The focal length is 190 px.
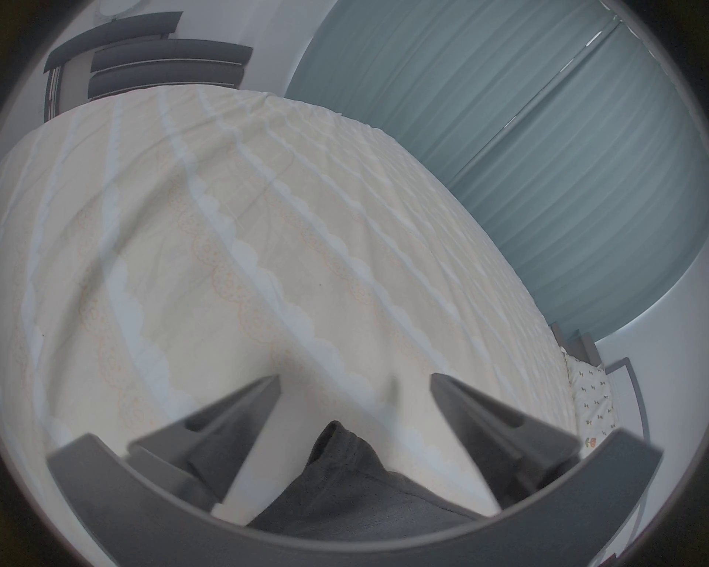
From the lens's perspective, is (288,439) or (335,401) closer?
(288,439)

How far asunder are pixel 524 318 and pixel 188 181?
77.2 cm

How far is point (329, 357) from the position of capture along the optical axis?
111 millimetres

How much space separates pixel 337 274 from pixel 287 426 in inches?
4.17

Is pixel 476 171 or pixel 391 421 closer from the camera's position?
pixel 391 421

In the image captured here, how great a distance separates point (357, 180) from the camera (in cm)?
27.0

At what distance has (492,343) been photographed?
0.239 m

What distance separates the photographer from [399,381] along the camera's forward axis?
127 mm

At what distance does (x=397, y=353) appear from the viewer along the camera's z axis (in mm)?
139

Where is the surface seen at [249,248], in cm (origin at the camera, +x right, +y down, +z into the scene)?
(-7.0, -2.3, 11.9)

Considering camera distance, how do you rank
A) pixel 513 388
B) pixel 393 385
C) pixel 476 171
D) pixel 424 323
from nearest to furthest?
1. pixel 393 385
2. pixel 424 323
3. pixel 513 388
4. pixel 476 171

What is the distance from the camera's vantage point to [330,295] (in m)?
0.134

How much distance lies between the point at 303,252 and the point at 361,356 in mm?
86

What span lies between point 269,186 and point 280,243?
0.074 m

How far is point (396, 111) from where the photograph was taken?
3.182 feet

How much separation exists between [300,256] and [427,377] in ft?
0.456

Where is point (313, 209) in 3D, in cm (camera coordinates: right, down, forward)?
(-3.8, -7.1, 17.5)

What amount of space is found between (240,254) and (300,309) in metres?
0.053

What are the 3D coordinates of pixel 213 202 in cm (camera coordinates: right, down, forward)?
(-10.7, -6.2, 12.0)

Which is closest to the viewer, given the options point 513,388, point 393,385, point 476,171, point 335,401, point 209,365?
point 209,365

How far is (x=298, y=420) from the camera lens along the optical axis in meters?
0.083

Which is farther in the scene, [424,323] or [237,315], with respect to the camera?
[424,323]

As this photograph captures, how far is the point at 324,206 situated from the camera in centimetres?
18.7
